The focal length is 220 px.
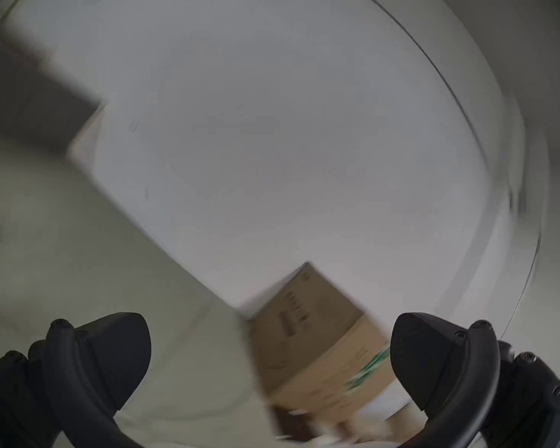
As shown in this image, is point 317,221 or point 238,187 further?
point 317,221

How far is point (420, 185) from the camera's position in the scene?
1391mm

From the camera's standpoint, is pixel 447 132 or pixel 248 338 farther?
pixel 447 132

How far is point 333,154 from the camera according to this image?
1.203 metres

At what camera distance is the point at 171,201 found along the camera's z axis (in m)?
1.022

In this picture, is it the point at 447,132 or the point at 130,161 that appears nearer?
the point at 130,161

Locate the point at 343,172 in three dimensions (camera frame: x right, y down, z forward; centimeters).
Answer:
(37.9, -30.5, 123.1)

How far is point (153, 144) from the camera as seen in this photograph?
0.955 metres

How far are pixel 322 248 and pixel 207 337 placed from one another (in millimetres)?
804

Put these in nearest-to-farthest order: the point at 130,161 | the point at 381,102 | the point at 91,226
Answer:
the point at 91,226
the point at 130,161
the point at 381,102

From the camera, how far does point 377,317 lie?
1450 mm

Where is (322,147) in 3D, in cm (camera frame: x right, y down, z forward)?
(24.7, -43.8, 118.2)

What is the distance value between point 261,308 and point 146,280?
710 mm

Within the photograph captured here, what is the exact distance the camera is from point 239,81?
3.347 feet

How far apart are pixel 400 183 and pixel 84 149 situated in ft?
6.607

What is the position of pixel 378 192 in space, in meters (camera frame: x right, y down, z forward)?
(0.640, -0.199, 1.306)

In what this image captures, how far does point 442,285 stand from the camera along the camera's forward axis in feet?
5.310

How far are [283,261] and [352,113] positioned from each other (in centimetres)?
100.6

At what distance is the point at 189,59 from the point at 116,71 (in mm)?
467

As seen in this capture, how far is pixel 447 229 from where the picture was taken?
153.3 centimetres

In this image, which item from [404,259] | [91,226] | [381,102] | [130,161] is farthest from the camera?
[404,259]

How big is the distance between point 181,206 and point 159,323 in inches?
24.95

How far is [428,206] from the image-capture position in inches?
56.49
